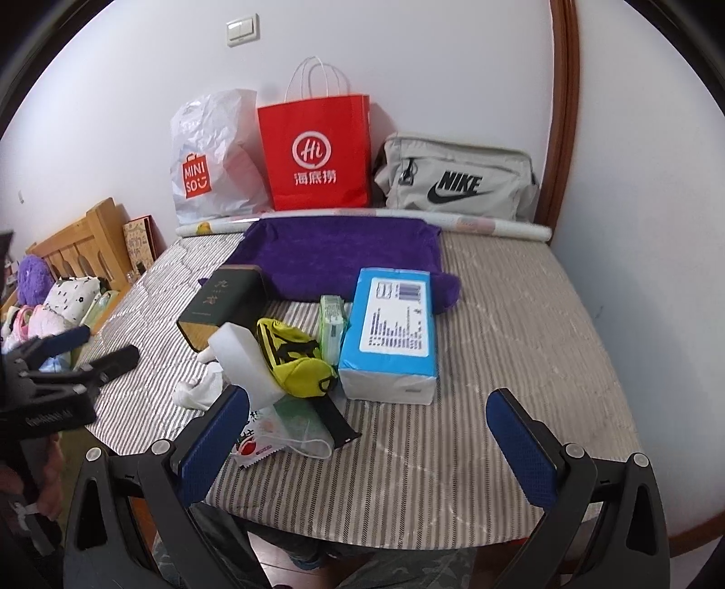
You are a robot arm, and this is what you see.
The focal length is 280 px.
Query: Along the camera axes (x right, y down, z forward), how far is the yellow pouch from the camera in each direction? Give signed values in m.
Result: (-0.076, 0.049, 0.271)
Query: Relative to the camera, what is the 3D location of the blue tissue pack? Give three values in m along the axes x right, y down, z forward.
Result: (0.018, 0.049, 0.246)
